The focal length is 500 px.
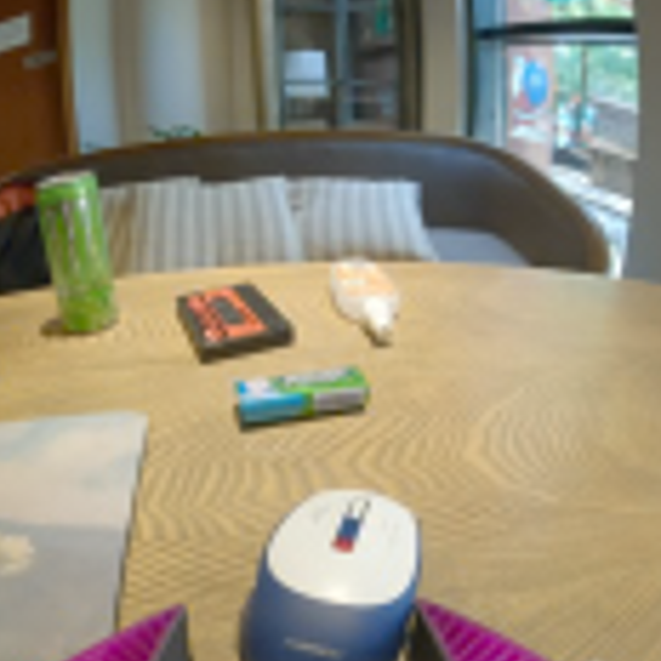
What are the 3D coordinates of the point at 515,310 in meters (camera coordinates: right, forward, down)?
(0.193, 0.496, -0.026)

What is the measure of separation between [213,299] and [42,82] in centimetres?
295.2

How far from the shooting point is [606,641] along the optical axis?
0.169 metres

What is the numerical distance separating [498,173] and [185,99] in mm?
1937

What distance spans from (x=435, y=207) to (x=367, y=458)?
4.229 feet

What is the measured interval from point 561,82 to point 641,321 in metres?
1.638

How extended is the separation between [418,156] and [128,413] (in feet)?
4.403

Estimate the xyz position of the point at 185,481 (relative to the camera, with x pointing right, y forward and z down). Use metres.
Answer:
(-0.083, 0.267, 0.085)

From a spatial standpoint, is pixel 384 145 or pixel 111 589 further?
pixel 384 145

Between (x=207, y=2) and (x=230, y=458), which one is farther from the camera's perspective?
(x=207, y=2)

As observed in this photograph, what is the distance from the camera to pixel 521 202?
133.1cm

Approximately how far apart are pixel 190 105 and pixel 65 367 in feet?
8.660

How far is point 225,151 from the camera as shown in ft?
4.769

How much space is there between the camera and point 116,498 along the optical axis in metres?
0.250

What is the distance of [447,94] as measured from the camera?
2279 mm

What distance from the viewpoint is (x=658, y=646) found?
0.526 ft

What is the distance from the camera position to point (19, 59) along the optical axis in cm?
227.5

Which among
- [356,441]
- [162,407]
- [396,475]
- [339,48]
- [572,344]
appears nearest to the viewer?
[396,475]

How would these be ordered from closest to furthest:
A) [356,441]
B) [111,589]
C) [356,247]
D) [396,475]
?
[111,589] → [396,475] → [356,441] → [356,247]

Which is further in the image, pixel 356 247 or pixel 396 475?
pixel 356 247

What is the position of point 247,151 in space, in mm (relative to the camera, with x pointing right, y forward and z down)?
(-238, 1451, -560)

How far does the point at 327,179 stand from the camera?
1.418 m

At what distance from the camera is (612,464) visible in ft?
0.927
